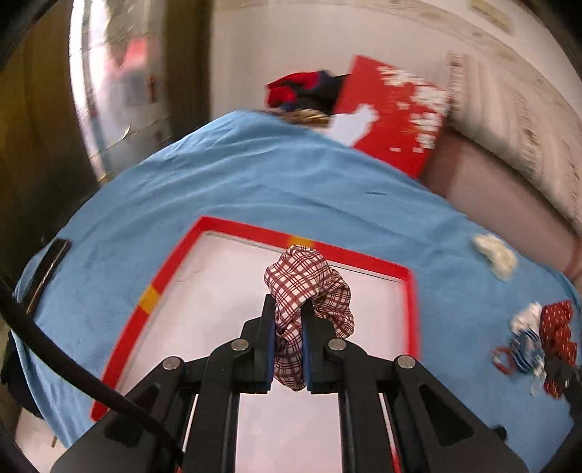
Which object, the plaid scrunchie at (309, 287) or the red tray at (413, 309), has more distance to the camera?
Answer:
the red tray
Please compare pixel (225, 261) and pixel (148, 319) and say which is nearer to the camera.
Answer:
pixel (148, 319)
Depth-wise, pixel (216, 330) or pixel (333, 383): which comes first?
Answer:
pixel (333, 383)
